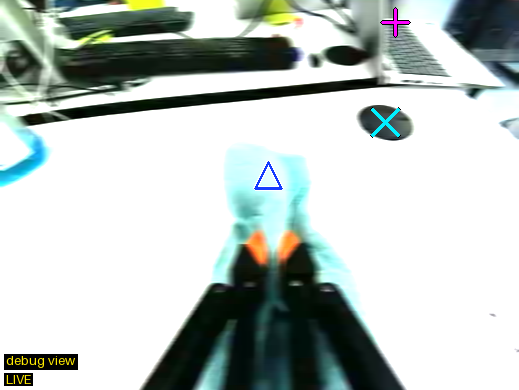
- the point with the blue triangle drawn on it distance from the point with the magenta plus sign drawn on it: 64.2 cm
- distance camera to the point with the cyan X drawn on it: 31.3 cm
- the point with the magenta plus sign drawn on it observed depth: 50.1 cm
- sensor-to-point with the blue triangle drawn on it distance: 15.8 cm
